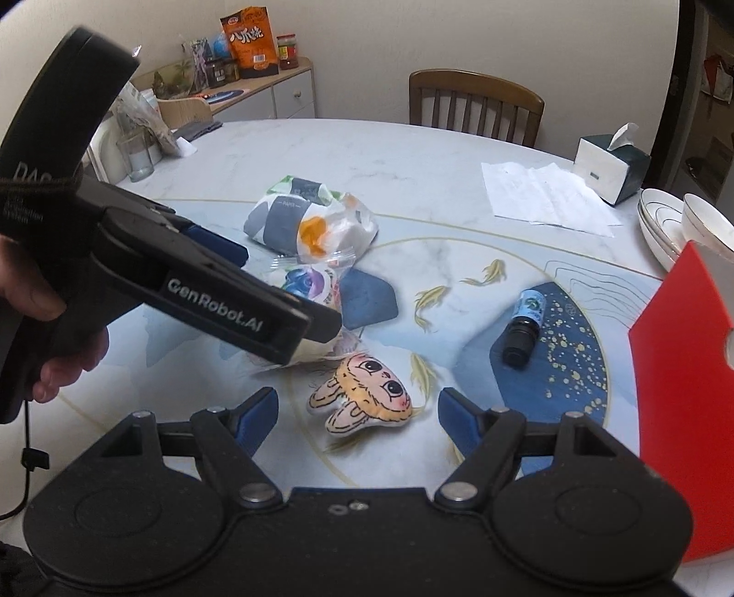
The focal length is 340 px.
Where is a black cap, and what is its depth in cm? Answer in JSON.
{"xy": [518, 343], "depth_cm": 21.3}
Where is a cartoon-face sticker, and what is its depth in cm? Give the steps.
Location: (363, 394)
Edge pixels: (333, 375), (383, 425)
Apparent size = √((383 - 333)² + (425 - 375)²) = 71 px
True size ≈ 3.9 cm
Distance = focal length × true size / apparent size = 340 × 3.9 / 71 = 18.7 cm
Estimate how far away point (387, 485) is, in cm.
17.5
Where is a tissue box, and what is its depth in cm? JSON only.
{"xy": [615, 172], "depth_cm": 34.4}
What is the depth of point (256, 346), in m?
0.118
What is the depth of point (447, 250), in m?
0.306
